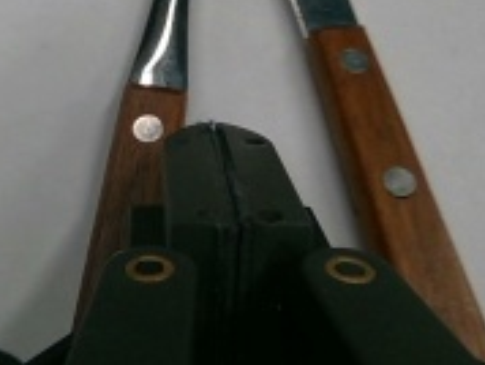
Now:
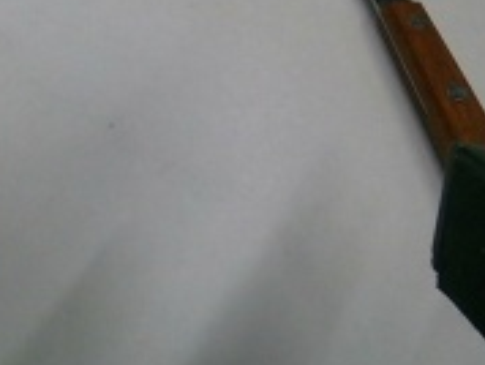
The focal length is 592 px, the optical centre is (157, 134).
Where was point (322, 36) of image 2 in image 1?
[225, 81]
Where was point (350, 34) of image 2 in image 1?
[265, 73]
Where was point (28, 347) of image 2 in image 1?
out of view
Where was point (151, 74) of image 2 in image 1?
out of view
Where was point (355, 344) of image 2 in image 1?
out of view
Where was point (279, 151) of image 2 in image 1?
hidden
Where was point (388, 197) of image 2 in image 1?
hidden
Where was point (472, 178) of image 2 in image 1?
on the gripper
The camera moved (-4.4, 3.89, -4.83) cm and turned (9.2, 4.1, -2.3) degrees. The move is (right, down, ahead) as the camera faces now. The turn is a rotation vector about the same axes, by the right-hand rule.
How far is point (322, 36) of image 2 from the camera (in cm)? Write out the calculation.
Match in image 1: (225, 81)
Lens distortion: small
Without the rotation = (225, 81) rotated by (-9.2, -4.1, 2.3) degrees = (182, 178)
Shift in y = 178 - 36 = 142 px
Pixels from centre = 178 - 134 = 44 px
Depth = (focal length · move down - pixels from centre · move ahead) / shift = (592 · 3.89 - 44 · (-4.83)) / 142 = (2302.88 - (-212.52)) / 142 = 2515.4 / 142 = 17.7 cm
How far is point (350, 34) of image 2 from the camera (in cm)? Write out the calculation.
Match in image 1: (265, 73)
Lens distortion: small
Without the rotation = (265, 73) rotated by (-9.2, -4.1, 2.3) degrees = (222, 172)
Shift in y = 172 - 34 = 138 px
Pixels from centre = 172 - 134 = 38 px
Depth = (focal length · move down - pixels from centre · move ahead) / shift = (592 · 3.89 - 38 · (-4.83)) / 138 = (2302.88 - (-183.54)) / 138 = 2486.42 / 138 = 18.0 cm
